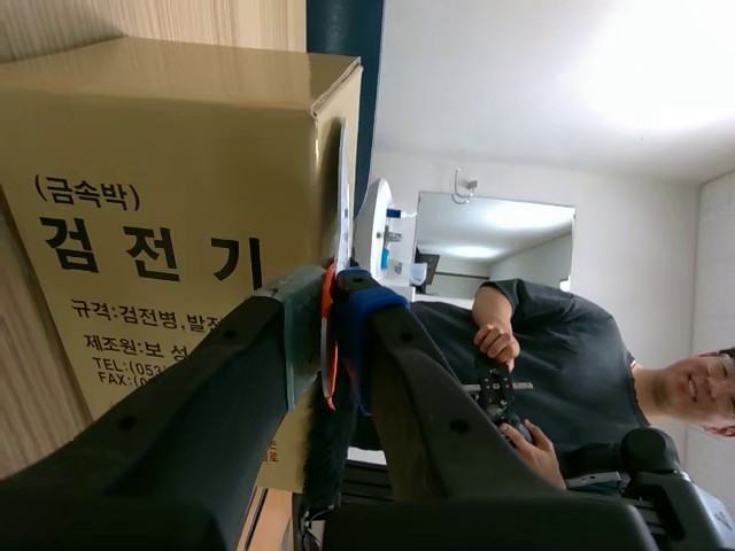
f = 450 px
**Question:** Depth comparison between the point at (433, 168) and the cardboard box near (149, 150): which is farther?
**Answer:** the point at (433, 168)

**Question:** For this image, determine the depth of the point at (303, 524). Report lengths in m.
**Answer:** 0.758 m

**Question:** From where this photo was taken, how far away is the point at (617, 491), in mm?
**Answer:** 843 mm

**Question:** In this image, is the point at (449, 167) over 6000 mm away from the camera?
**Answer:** no

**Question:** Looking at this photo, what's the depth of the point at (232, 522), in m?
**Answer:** 0.077 m

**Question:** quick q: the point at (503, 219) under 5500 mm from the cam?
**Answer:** yes

